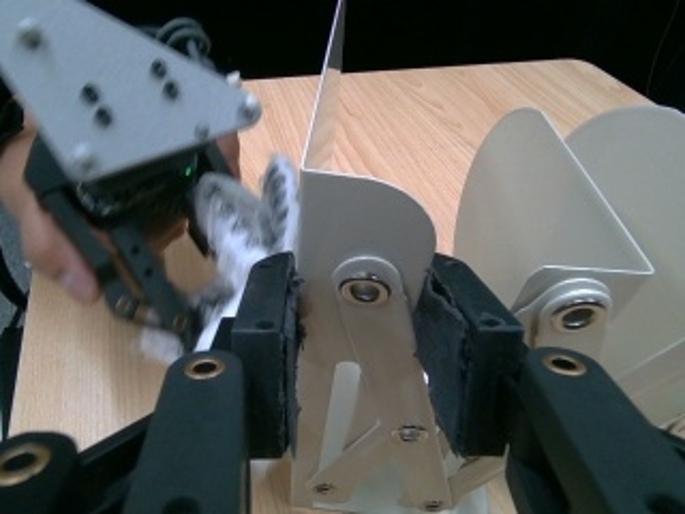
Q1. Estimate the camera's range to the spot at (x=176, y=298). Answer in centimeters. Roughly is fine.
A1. 18 cm

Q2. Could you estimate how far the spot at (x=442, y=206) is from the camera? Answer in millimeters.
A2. 351 mm

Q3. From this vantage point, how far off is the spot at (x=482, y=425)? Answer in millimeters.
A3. 76 mm

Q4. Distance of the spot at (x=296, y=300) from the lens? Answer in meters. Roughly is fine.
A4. 0.09 m

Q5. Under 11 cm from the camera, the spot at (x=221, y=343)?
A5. yes

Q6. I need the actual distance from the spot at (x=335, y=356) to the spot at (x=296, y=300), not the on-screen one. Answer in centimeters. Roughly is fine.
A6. 2 cm

